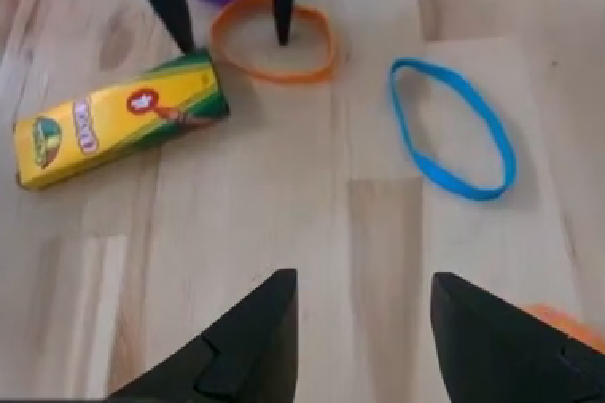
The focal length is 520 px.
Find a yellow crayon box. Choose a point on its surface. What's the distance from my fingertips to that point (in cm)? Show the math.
Where the fingertips would meet: at (363, 301), depth ≈ 11.0 cm
Yellow crayon box: at (129, 117), depth ≈ 23.0 cm
Forward = object depth - fingertip depth = 23.0 - 11.0 = 12.0 cm
Right of the fingertips ≈ -9.3 cm
Down from the fingertips ≈ -6.1 cm
Straight-line distance = √(forward² + right² + down²) = √(12.0² + (-9.3)² + (-6.1)²) = 16.4 cm
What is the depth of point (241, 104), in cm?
24.0
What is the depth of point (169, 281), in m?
0.209
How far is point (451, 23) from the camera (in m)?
0.244
